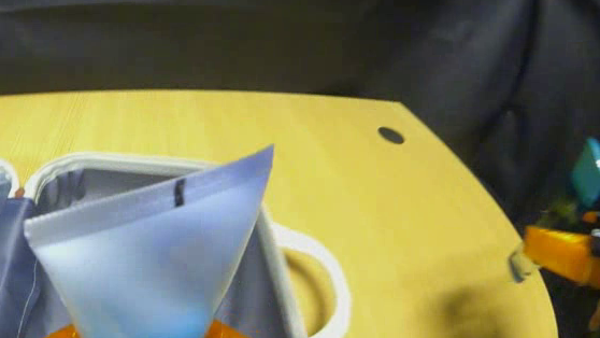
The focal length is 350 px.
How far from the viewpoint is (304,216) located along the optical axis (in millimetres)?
382

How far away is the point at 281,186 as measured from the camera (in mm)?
412

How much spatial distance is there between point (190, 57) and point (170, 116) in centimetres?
11.7

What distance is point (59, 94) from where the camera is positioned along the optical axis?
42.9cm

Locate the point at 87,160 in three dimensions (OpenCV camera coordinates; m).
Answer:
(-0.182, -0.009, 0.253)

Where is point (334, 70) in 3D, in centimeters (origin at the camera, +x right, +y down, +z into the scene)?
(7.7, -20.2, 62.0)

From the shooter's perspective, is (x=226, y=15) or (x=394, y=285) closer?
(x=394, y=285)

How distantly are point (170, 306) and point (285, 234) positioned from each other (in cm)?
24.9

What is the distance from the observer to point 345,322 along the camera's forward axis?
0.868ft

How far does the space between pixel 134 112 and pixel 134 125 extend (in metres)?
0.04

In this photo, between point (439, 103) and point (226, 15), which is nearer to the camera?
point (226, 15)

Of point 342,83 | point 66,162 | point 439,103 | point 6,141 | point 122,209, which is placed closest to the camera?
point 122,209

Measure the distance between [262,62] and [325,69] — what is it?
0.12 m

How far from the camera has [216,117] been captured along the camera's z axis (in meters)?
0.50

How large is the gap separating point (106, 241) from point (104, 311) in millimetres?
26

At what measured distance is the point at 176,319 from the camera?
79mm

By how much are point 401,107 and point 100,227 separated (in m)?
0.79

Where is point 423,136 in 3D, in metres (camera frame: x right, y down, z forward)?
(0.261, -0.072, 0.671)

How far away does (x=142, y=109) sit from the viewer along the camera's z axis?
0.46m

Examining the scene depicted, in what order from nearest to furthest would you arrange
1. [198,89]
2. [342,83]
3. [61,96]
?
[61,96], [198,89], [342,83]

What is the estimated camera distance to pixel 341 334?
256mm

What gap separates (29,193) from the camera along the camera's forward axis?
20.0 cm
